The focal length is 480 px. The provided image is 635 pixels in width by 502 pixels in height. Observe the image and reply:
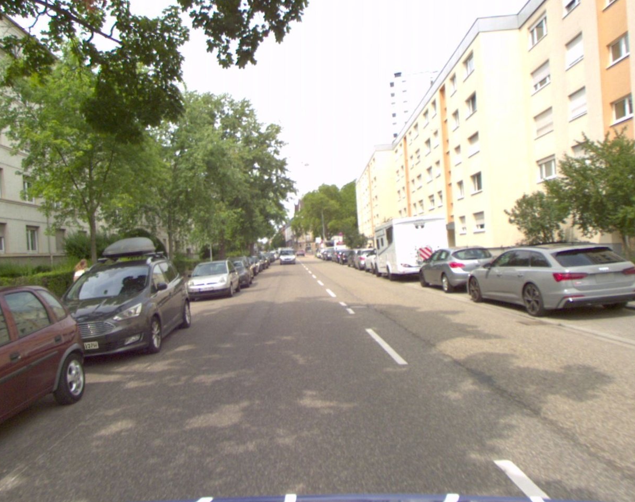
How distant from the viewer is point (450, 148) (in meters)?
42.7

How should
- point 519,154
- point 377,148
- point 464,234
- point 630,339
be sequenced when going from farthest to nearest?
point 377,148, point 464,234, point 519,154, point 630,339

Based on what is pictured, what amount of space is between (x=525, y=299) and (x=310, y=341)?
15.7 feet

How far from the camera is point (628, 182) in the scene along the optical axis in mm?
16743

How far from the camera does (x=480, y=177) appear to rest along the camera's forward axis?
3453 cm

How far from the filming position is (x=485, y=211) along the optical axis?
109 ft

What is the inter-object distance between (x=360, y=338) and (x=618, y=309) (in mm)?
4779

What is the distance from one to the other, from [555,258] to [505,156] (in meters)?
24.1

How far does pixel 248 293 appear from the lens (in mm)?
20052

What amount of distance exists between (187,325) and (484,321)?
6606 millimetres

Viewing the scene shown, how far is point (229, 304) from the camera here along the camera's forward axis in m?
16.1

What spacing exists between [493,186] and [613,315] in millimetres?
23203

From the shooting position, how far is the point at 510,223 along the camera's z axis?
27.9 meters

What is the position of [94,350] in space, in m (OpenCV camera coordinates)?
(-3.33, 1.47, 6.90)

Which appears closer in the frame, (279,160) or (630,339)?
(630,339)

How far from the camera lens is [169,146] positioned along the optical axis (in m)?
29.4

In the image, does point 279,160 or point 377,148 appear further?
point 377,148

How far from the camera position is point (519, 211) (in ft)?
105

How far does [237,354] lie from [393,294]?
32.9 ft

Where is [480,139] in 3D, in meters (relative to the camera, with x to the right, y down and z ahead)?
(10.94, -7.54, 33.23)

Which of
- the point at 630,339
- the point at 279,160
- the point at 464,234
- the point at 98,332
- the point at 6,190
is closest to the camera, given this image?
the point at 98,332

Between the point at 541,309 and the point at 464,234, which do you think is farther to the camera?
the point at 464,234

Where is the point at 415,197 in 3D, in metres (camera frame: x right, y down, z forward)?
(11.21, -6.16, 56.62)
